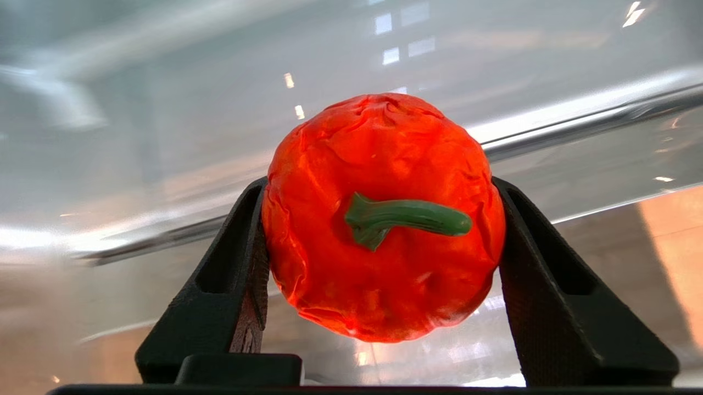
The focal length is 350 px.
Question: Can you measure the spot at (x=123, y=289) to the spot at (x=321, y=251)?
Options: 41 centimetres | 25 centimetres | 15 centimetres
Answer: 25 centimetres

Question: Judging by depth only, is the spot at (x=245, y=328) nearer to the viewer than the spot at (x=123, y=289)?
Options: No | Yes
Answer: Yes

Question: Where along the depth axis is the spot at (x=321, y=251), counting from the camera?
Options: 8 centimetres | 13 centimetres
Answer: 8 centimetres

Question: Find the real distance, not the image one, between the spot at (x=563, y=200) and the spot at (x=395, y=214).
Options: 22 centimetres | 35 centimetres
Answer: 22 centimetres

Question: Report the depth value at the spot at (x=395, y=214).
Options: 12 centimetres | 8 centimetres
Answer: 8 centimetres

Question: Give the depth of the spot at (x=580, y=363) relative to the camera.
Options: 3 centimetres | 10 centimetres | 4 centimetres | 6 centimetres
Answer: 6 centimetres

Question: So is the spot at (x=323, y=254) further from the camera than 20 centimetres, would you say?
Options: No | Yes
Answer: No

